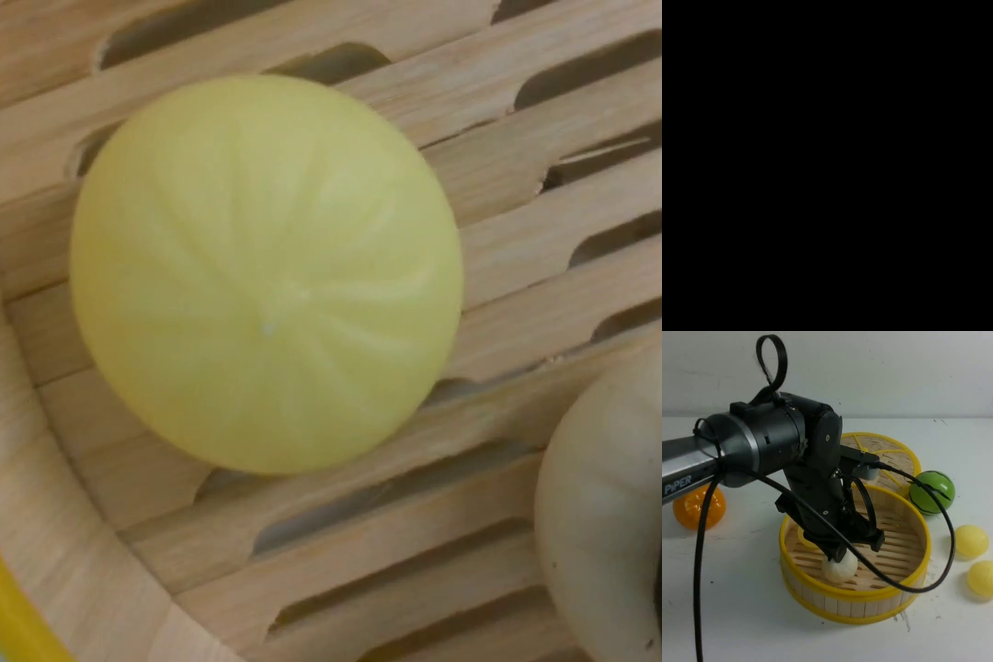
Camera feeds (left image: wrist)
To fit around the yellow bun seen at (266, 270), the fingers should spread 5.1 cm.
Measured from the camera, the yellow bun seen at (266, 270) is 10.0 cm away.
